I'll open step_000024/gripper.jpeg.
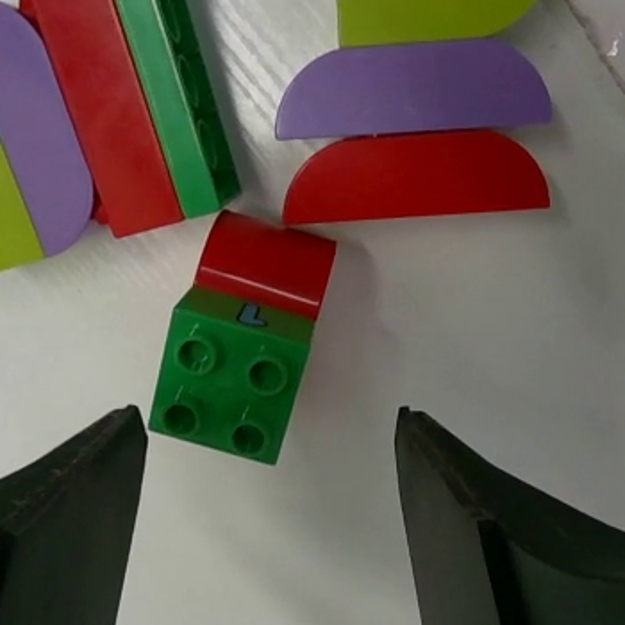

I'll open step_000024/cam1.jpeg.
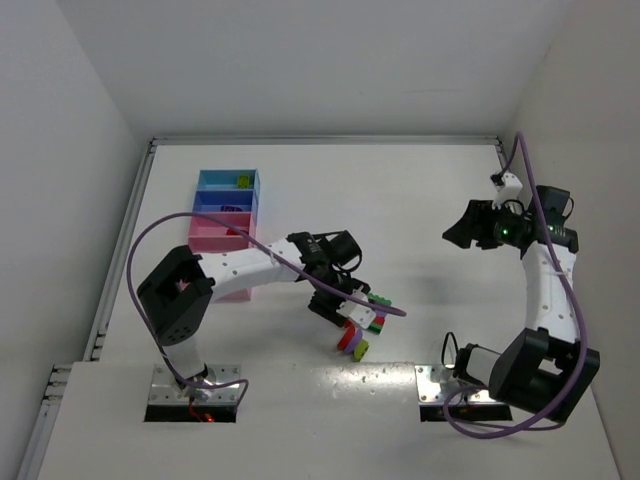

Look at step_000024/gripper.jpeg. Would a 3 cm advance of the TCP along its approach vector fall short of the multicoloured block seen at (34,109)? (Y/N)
Y
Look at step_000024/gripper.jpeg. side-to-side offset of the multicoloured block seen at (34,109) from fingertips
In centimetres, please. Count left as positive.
+5.6
